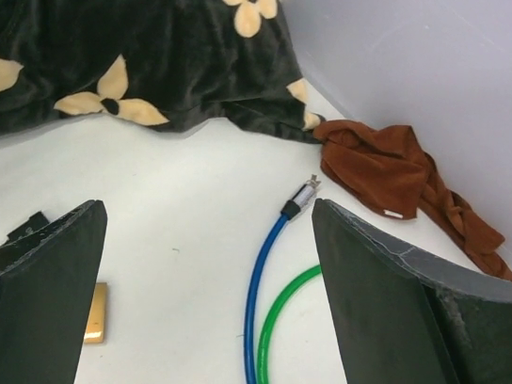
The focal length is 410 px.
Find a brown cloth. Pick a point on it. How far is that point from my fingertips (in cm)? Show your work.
Where the fingertips would meet: at (209, 207), depth ≈ 15.0 cm
Brown cloth: at (375, 160), depth ≈ 64.4 cm
Forward = object depth − fingertip depth = 64.4 − 15.0 = 49.4 cm
Right of the fingertips ≈ 25.8 cm
Down from the fingertips ≈ -1.8 cm
Straight-line distance = √(forward² + right² + down²) = √(49.4² + 25.8² + (-1.8)²) = 55.8 cm
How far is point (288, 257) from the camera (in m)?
0.569
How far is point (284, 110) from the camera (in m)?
0.639
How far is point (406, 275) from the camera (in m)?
0.080
